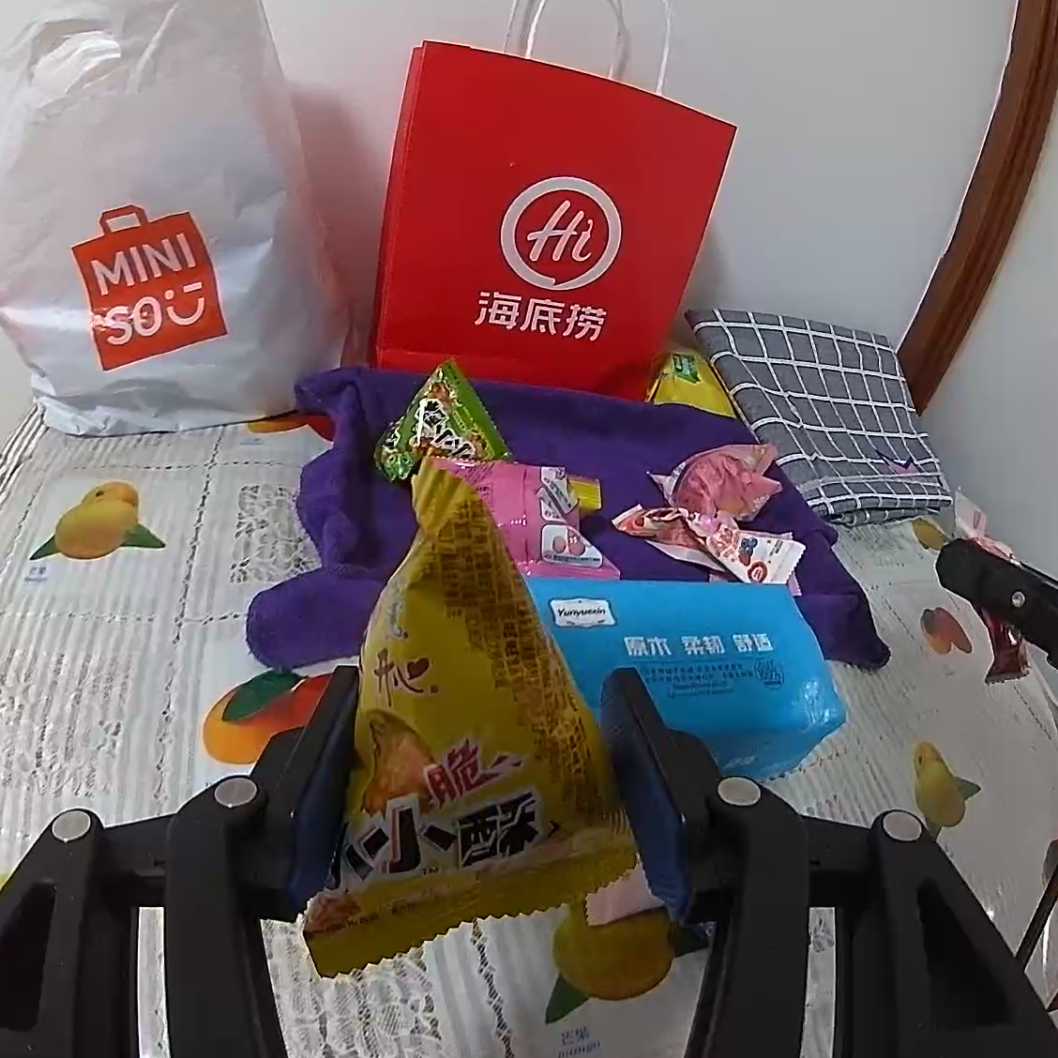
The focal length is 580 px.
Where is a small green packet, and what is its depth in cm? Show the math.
Position in the image: (445, 422)
Edge pixels: (377, 467), (482, 404)
Size in the image = √((482 − 377)² + (467 − 404)²) = 122 px
Real size ≈ 7.4 cm
Distance = focal length × real size / size in the image = 580 × 7.4 / 122 = 35.2 cm
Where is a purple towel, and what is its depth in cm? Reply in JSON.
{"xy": [356, 515], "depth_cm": 30.4}
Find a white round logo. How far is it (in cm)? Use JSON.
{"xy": [560, 232], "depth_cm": 34.8}
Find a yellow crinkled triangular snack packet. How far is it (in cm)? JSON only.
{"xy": [482, 803], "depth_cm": 8.4}
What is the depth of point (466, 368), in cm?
41.7
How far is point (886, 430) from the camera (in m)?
0.537
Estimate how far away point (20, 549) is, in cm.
25.9
